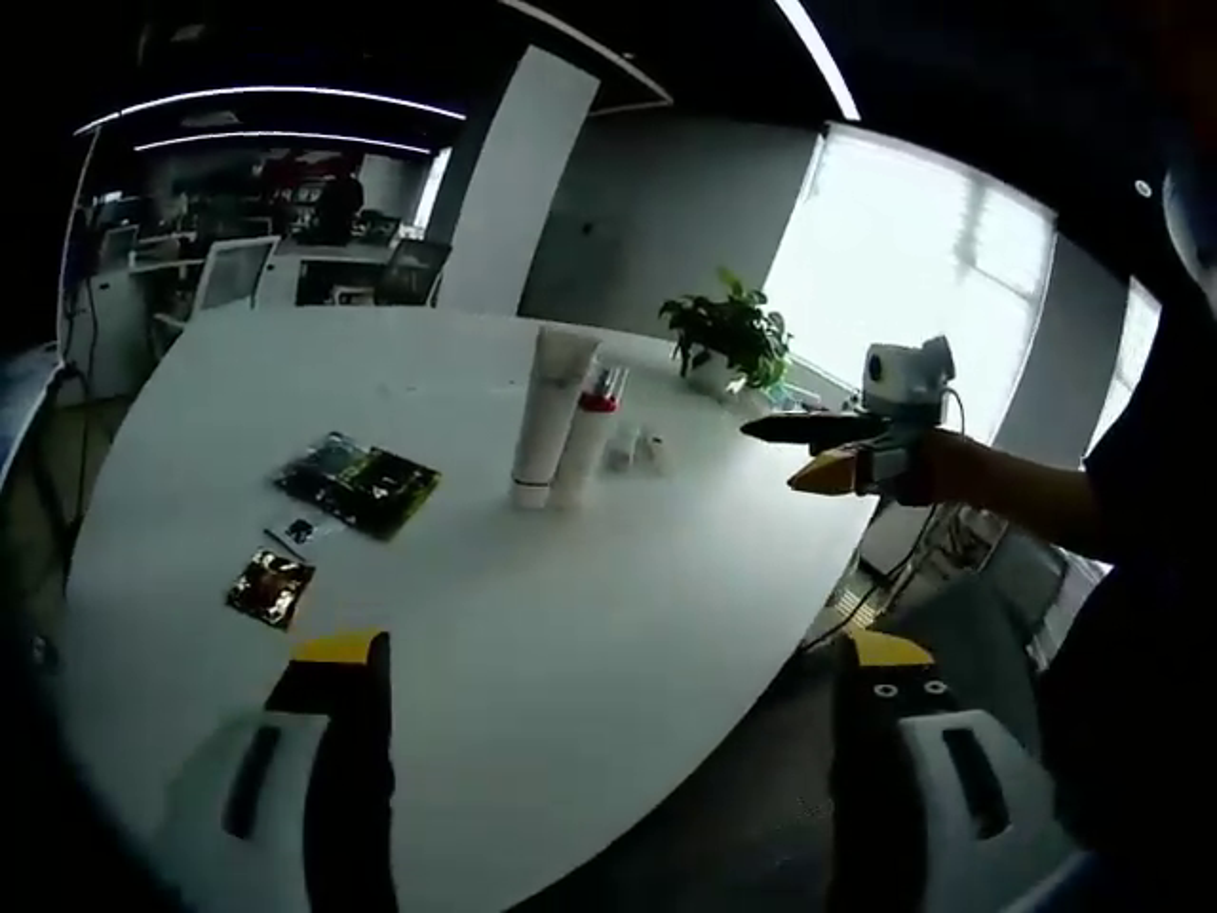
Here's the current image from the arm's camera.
Question: Suppose the potted plant at <729, 341> and the small bottle at <594, 423> traded spots. Would the potted plant at <729, 341> then be farther from the camera than the small bottle at <594, 423>?
Answer: no

Question: Relative to the tall white tube at <563, 356>, does the potted plant at <729, 341> belong to the background or the foreground of the shot?
Answer: the background

